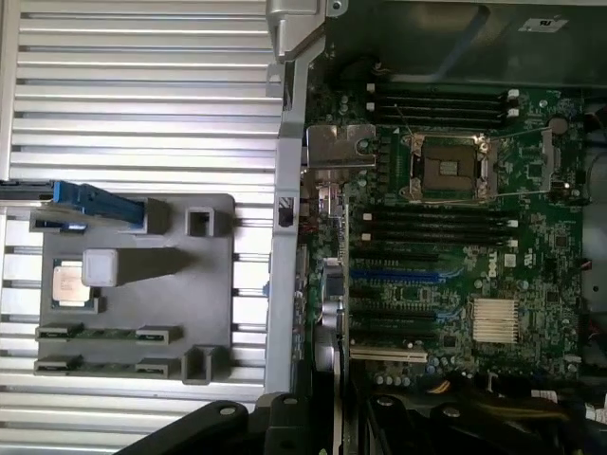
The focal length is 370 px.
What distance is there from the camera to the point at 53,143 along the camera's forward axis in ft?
1.433

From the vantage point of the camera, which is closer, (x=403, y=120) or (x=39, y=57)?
(x=403, y=120)

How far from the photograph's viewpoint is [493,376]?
0.380 m

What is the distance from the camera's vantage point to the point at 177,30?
1.429ft

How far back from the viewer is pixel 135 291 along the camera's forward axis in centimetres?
41.8

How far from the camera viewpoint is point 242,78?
0.431 m

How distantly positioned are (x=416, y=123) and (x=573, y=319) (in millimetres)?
262

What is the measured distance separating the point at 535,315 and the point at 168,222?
0.408 m

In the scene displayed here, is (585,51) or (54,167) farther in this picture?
(54,167)

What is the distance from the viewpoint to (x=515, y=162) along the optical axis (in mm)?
393

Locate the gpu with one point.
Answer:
(331,303)

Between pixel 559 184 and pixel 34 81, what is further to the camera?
pixel 34 81

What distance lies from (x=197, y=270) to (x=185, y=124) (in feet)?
0.557

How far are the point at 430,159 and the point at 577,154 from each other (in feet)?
0.514

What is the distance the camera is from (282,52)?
26.2cm

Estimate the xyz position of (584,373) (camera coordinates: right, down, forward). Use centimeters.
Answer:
(29.1, 14.6, 38.1)

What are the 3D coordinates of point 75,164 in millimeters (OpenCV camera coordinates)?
(-267, -79, 435)

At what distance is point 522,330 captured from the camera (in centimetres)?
38.5
